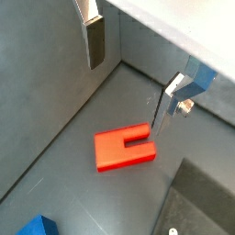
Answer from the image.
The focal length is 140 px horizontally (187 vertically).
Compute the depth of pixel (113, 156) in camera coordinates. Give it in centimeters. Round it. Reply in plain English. The distance between the lens and pixel (113, 156) is 24 centimeters.
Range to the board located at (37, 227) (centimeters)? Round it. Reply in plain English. Relative to the camera, the board located at (37, 227) sits at a depth of 17 centimeters.
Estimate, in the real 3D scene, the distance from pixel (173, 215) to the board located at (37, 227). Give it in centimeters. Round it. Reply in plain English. The actual distance between pixel (173, 215) and the board located at (37, 227) is close to 18 centimeters.
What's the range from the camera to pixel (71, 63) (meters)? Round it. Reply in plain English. The z-distance from the camera to pixel (71, 63) is 0.29 meters.
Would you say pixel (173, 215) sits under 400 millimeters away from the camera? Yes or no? yes
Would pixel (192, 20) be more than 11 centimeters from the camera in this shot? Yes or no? no
